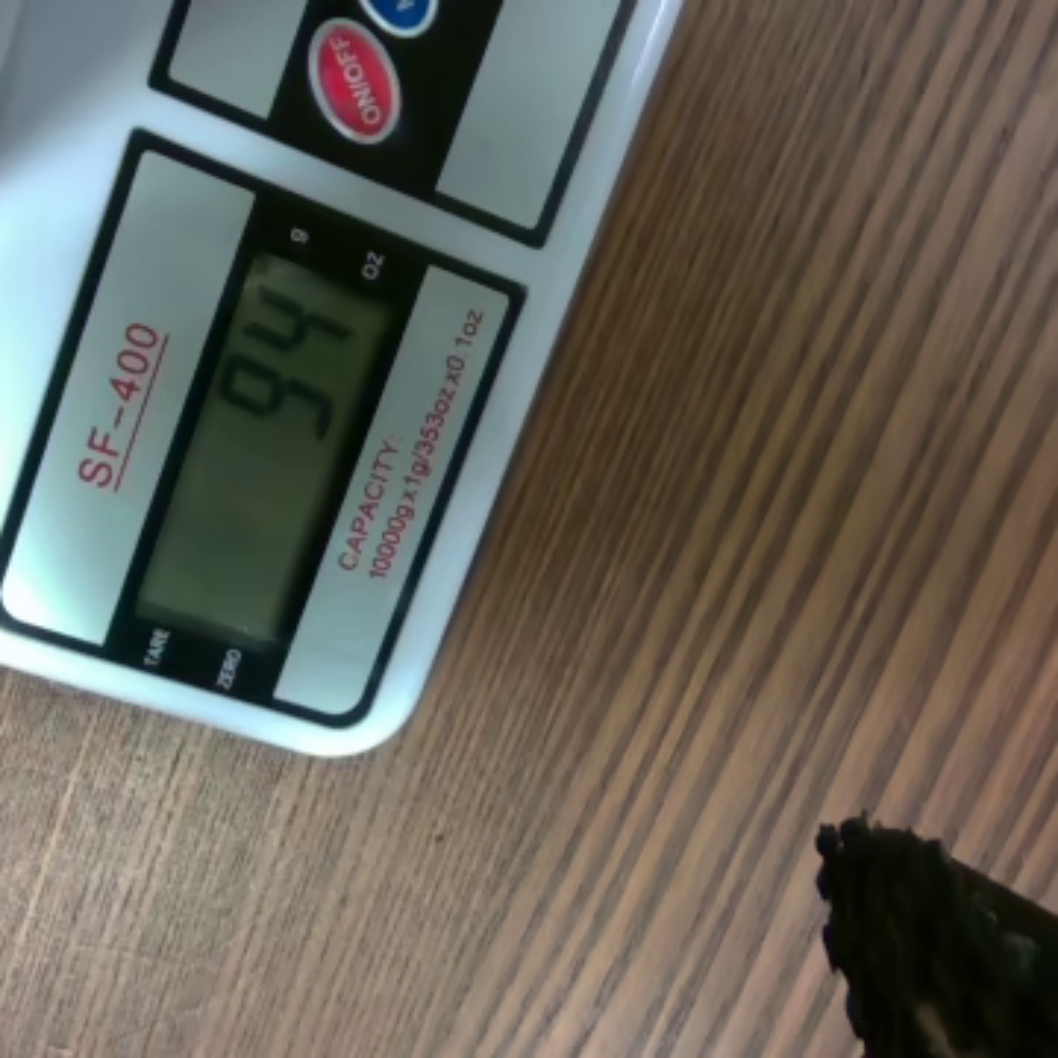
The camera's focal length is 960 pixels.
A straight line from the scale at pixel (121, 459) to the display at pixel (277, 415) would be 2.2cm long.
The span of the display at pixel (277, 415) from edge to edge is 2.1cm.
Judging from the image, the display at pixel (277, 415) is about 5.1cm long.
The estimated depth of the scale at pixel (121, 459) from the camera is 12.7cm.
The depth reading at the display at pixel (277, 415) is 12.9cm.
